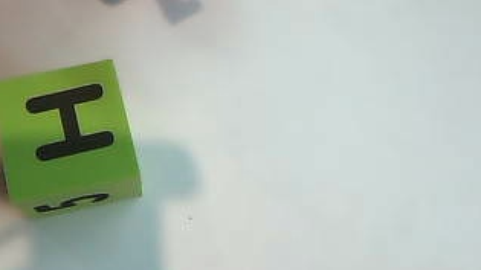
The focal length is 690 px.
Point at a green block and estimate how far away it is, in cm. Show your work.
Pixel: (64, 131)
Opposite edges: (2, 152), (128, 128)
Span in pixels = √((128 − 2)² + (152 − 128)²) = 128 px
Actual span ≈ 5.0 cm
Distance from the camera = focal length × actual span / span in pixels = 690 × 5.0 / 128 = 27.0 cm
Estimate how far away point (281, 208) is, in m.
0.319
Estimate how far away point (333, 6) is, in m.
0.342
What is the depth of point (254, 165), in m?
0.323
